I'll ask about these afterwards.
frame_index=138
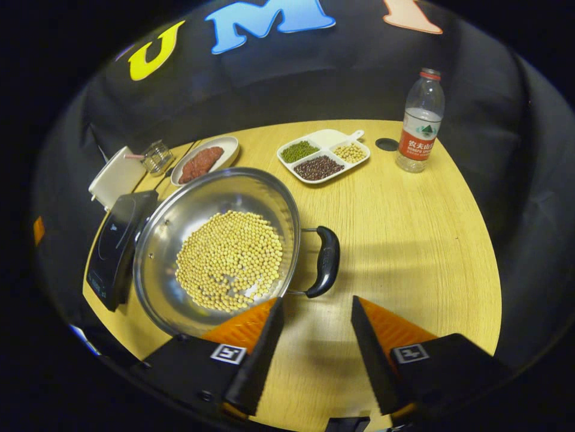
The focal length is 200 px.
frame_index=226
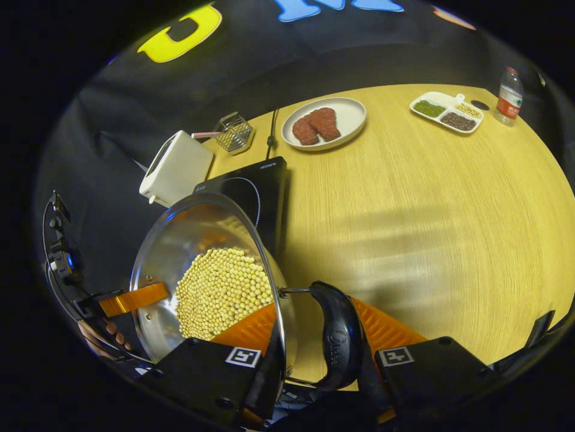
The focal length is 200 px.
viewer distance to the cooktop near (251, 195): 33 cm
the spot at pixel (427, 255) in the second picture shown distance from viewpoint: 20 cm
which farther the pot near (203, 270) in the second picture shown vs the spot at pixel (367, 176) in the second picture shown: the spot at pixel (367, 176) in the second picture shown
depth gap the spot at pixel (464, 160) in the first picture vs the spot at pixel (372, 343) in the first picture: 33 cm
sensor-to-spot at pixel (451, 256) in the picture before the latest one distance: 18 cm
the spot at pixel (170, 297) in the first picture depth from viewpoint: 23 cm
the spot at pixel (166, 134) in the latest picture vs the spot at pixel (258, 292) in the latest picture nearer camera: the spot at pixel (258, 292) in the latest picture
